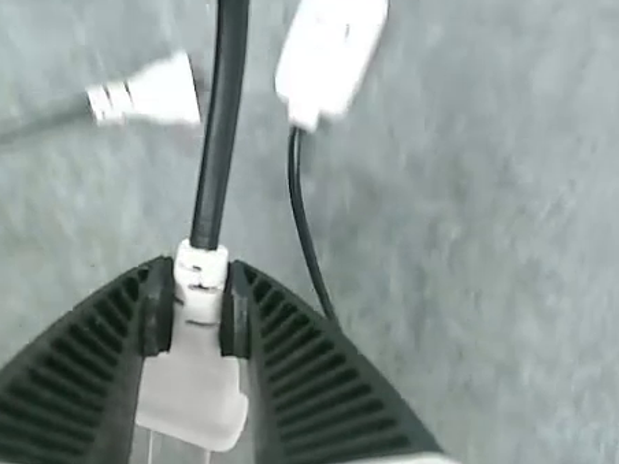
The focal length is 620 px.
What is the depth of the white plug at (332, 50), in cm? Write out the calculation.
True size ≈ 3.4 cm
Edges: (288, 33), (365, 63)
Size in pixels = √((365 − 288)² + (63 − 33)²) = 83 px
Distance from the camera = focal length × true size ÷ size in pixels = 620 × 3.4 ÷ 83 = 25.4 cm
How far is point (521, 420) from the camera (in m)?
0.303
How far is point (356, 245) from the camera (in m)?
0.270
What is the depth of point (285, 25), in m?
0.250
